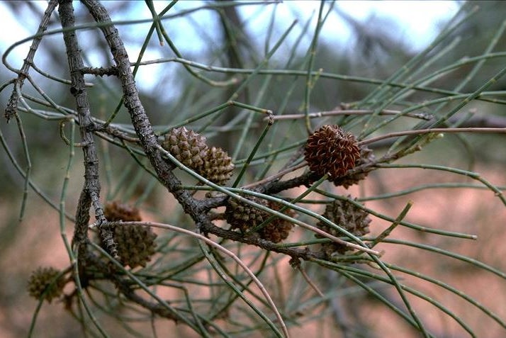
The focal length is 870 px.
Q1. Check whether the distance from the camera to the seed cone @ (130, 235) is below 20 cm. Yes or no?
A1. no

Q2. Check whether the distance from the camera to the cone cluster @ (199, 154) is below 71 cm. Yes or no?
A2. yes

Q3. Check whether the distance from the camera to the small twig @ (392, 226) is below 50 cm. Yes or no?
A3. yes

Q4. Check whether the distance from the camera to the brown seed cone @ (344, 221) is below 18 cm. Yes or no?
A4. no

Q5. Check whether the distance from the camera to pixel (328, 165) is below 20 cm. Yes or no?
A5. no

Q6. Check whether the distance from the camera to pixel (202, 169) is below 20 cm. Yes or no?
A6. no

